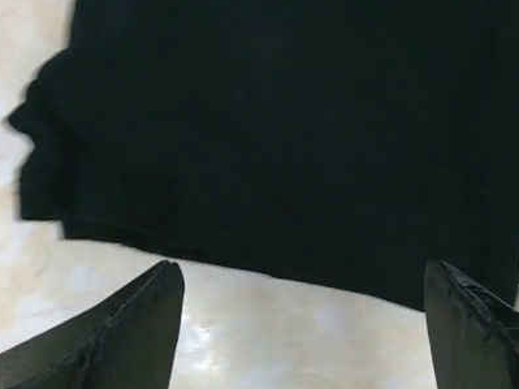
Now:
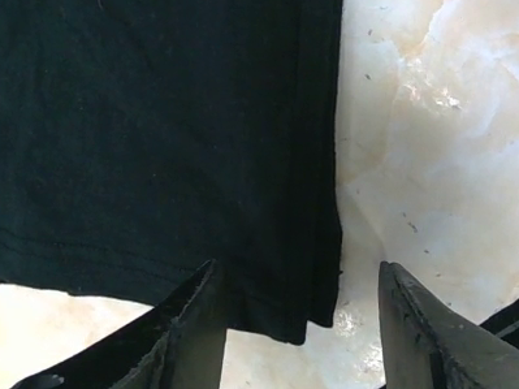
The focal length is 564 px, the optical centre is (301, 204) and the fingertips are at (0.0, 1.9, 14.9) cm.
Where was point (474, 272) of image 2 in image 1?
out of view
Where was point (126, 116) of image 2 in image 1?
[367, 131]
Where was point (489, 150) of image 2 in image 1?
out of view
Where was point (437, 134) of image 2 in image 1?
out of view
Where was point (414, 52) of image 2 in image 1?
out of view
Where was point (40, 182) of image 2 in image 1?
[277, 181]
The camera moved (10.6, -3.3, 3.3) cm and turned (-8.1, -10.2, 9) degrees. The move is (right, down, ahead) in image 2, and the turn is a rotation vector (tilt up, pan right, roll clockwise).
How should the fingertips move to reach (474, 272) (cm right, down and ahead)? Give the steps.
In image 1: out of view, so can't triangulate
Estimated depth ≈ 14.6 cm
Right of the camera = (x − centre x) × depth ÷ focal length = (474 − 301) × 14.6 ÷ 564 = 4.5 cm
Down from the camera = (y − centre y) × depth ÷ focal length = (272 − 204) × 14.6 ÷ 564 = 1.8 cm
Offset = (right, down, depth) − fingertips = (4.5, 1.8, 14.6) − (0.0, 1.9, 14.9) = (4.5, -0.1, -0.3) cm
Between the fingers? maybe
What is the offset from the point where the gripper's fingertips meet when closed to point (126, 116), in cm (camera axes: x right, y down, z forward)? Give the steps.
In image 1: (367, 131)
Lens distortion: small
Corrected for the turn = (367, 131) rotated by (8.1, 10.2, -9) degrees = (456, 25)
Shift in x = 456 − 126 = 330 px
Pixels from centre = 456 − 301 = 155 px
Depth = (focal length × move right − pixels from centre × move ahead) ÷ shift = (564 × 10.6 − 155 × 3.3) ÷ 330 = (5978.4 − 511.5) ÷ 330 = 5466.9 ÷ 330 = 16.6 cm
Right of the camera = (x − centre x) × depth ÷ focal length = (126 − 301) × 16.6 ÷ 564 = -5.2 cm
Down from the camera = (y − centre y) × depth ÷ focal length = (116 − 204) × 16.6 ÷ 564 = -2.6 cm
Offset = (right, down, depth) − fingertips = (-5.2, -2.6, 16.6) − (0.0, 1.9, 14.9) = (-5.2, -4.5, 1.7) cm
Between the fingers? no
